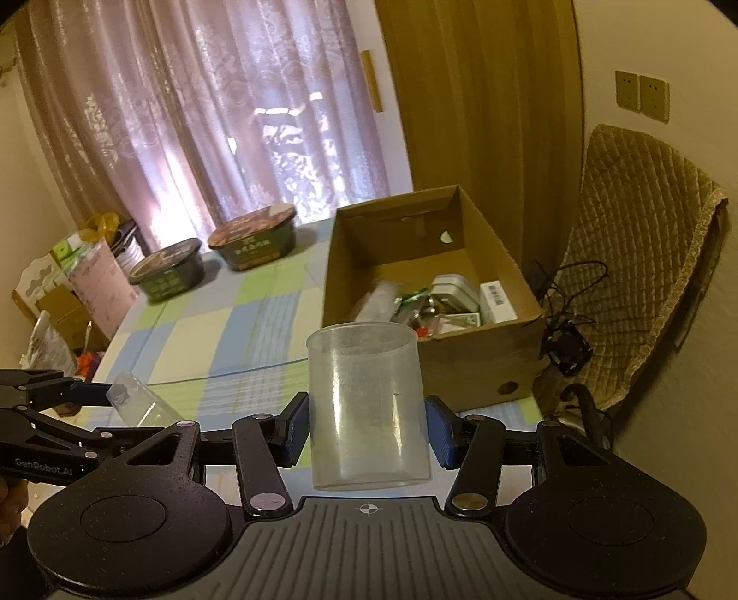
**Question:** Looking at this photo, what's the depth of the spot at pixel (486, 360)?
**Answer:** Close to 0.319 m.

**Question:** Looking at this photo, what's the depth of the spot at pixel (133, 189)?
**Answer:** Close to 1.403 m.

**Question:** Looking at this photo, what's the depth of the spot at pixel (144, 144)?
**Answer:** Close to 1.255 m.

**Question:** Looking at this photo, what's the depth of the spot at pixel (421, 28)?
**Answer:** Close to 0.538 m.

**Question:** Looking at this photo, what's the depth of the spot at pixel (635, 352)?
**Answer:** Close to 0.585 m.

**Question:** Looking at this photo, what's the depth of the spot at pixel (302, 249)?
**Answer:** Close to 0.742 m.

